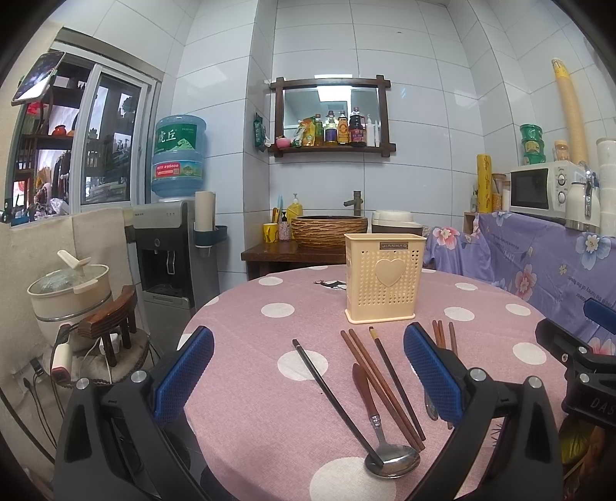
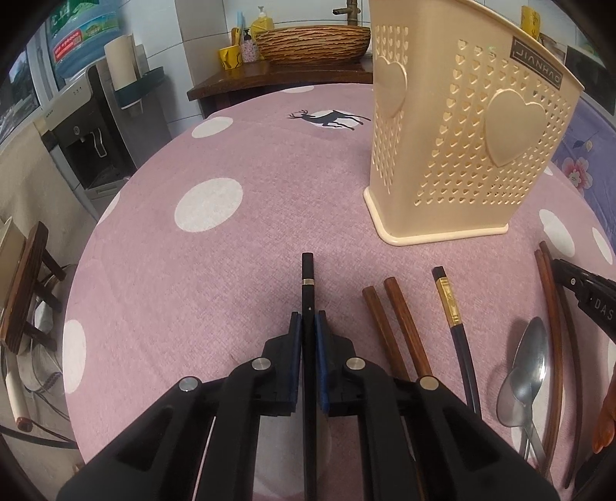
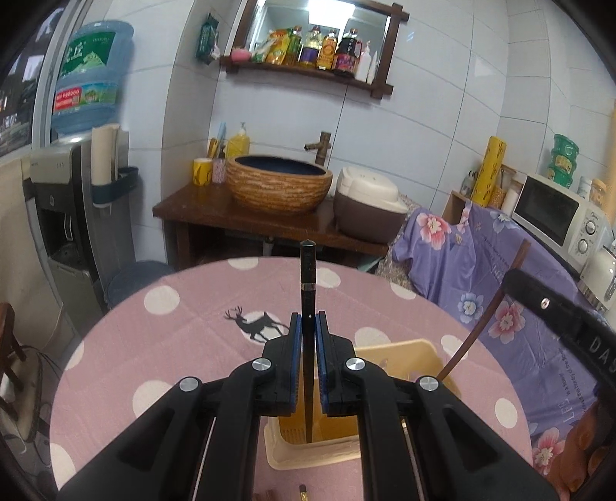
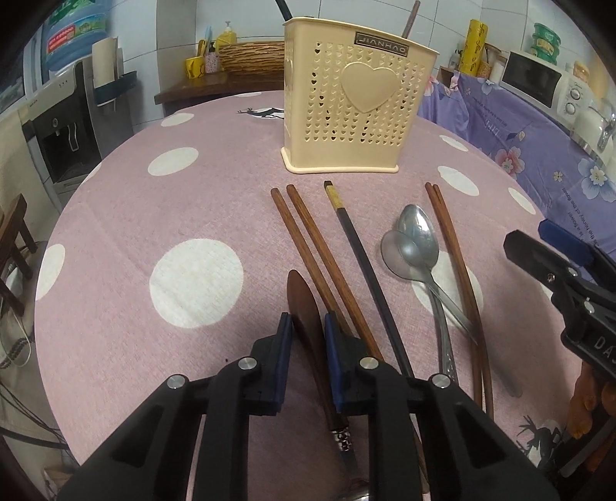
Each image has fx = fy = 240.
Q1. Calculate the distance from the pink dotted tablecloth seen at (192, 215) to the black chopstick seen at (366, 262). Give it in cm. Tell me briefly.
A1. Around 14.5 centimetres.

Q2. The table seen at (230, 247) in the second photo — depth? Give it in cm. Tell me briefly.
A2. Depth: 16.5 centimetres.

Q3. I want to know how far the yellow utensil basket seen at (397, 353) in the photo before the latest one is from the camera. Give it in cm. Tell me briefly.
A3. Around 18.3 centimetres.

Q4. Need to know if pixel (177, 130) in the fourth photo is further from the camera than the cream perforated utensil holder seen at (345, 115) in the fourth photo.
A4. Yes.

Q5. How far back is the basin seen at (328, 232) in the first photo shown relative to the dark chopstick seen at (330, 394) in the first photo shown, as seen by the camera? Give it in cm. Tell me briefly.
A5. 78.9 centimetres, approximately.

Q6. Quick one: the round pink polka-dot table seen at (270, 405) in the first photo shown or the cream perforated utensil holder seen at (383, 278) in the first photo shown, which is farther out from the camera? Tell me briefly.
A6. Probably the cream perforated utensil holder.

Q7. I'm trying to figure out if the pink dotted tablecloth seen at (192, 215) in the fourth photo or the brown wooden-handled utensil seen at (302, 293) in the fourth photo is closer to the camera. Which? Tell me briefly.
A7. the brown wooden-handled utensil

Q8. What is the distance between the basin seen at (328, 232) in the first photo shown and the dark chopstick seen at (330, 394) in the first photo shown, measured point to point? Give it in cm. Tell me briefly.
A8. Around 83.7 centimetres.

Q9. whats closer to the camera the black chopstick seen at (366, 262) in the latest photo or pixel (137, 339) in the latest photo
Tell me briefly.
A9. Going with pixel (137, 339) in the latest photo.

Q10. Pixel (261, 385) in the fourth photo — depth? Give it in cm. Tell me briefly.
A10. It's about 7.0 centimetres away.

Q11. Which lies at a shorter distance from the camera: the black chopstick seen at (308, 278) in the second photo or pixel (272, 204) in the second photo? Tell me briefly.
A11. The black chopstick seen at (308, 278) in the second photo, it seems.

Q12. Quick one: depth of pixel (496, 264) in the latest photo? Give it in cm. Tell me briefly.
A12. I'd say 17.8 centimetres.

